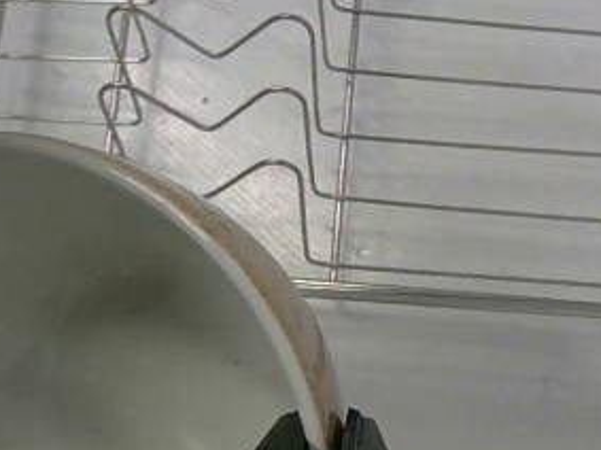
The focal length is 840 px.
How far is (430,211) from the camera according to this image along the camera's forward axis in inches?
15.59

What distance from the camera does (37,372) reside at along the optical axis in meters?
0.192

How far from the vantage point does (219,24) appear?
430mm

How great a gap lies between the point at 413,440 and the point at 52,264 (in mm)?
232

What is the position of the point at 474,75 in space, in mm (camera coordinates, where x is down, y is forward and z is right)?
(-72, 411, 85)

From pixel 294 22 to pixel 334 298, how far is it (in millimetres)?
139

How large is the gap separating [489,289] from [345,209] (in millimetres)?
78

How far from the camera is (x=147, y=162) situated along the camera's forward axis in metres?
0.416

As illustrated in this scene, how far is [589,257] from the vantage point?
1.258ft

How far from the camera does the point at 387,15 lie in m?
0.420

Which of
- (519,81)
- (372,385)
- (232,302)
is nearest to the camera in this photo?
(232,302)

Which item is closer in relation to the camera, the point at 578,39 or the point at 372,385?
the point at 372,385

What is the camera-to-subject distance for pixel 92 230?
0.178 meters

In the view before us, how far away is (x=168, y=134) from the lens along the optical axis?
16.47 inches

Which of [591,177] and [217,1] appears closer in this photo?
[591,177]

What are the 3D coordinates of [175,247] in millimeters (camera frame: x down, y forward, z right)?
(5, 180, -26)

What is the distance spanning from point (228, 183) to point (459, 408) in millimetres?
152

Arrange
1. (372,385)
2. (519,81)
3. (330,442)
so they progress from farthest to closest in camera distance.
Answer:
(519,81)
(372,385)
(330,442)

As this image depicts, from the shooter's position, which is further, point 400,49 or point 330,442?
point 400,49

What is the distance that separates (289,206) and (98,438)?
22.2cm

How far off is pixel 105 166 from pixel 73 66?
307 mm

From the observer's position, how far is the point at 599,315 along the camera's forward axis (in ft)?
1.227

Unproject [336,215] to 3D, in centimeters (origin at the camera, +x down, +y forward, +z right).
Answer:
(-0.4, 39.8, 1.7)
